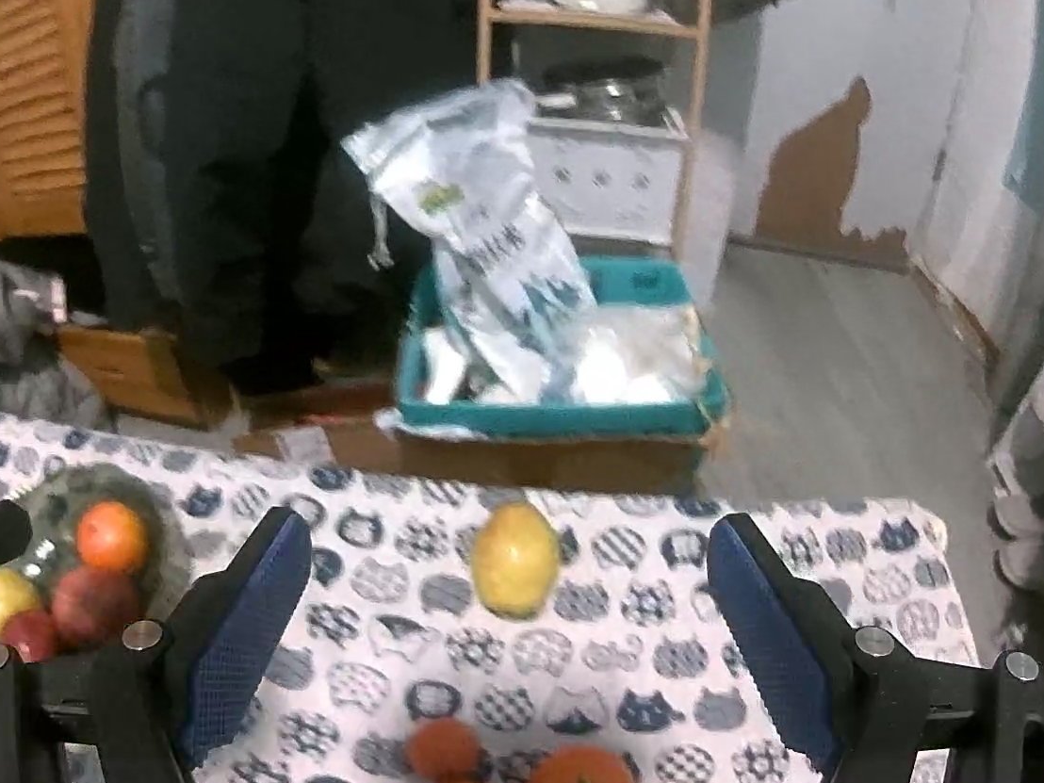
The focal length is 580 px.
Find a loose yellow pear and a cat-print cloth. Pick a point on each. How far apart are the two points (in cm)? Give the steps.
Loose yellow pear: at (515, 557), depth: about 37.9 cm
Cat-print cloth: at (624, 679), depth: about 36.6 cm
Difference in the image plane: about 12.2 cm
Depth difference = 37.9 - 36.6 = 1.3 cm
Straight-line distance = sqrt(difference in the image plane^2 + depth difference^2) = sqrt(12.2^2 + 1.3^2) = 12.3 cm
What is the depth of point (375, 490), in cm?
46.5
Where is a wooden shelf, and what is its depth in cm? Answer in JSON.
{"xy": [596, 23], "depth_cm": 66.1}
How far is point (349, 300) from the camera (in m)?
0.740
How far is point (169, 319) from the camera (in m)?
0.731
